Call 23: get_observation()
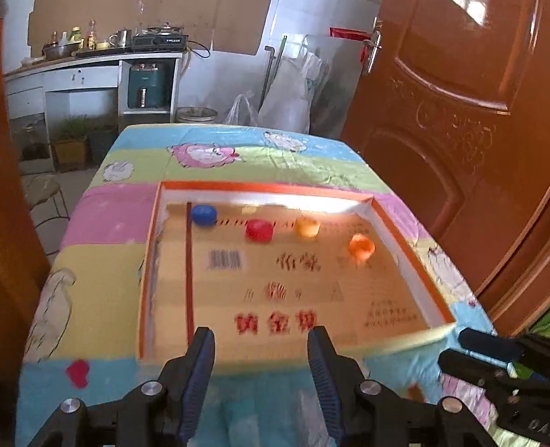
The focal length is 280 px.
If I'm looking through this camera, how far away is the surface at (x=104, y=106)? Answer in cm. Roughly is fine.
152 cm

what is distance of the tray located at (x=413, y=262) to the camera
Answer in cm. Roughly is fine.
32 cm

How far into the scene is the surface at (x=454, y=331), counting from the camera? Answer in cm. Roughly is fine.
27 cm

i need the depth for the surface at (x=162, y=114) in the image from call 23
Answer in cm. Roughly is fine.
153 cm

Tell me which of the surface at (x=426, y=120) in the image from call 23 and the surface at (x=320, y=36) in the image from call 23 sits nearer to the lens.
The surface at (x=426, y=120) in the image from call 23

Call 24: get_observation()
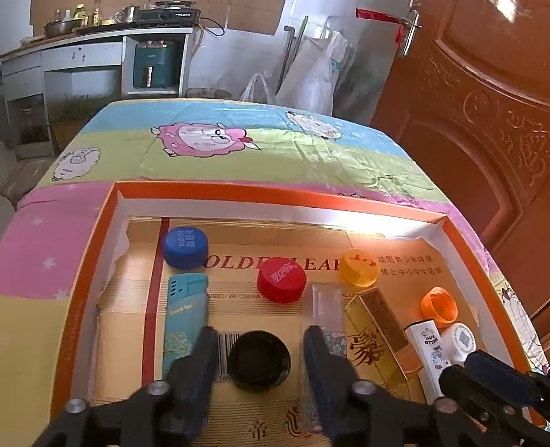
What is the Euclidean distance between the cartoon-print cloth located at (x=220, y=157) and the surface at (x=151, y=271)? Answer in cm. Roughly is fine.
17 cm

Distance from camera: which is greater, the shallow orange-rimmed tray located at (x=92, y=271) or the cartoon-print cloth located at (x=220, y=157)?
The cartoon-print cloth

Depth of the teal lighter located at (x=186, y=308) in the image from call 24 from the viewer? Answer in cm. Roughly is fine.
13 cm

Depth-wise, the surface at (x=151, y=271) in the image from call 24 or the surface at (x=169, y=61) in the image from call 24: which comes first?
The surface at (x=151, y=271) in the image from call 24

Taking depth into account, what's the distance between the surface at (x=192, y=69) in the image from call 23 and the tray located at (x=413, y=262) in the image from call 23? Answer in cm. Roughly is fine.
194 cm

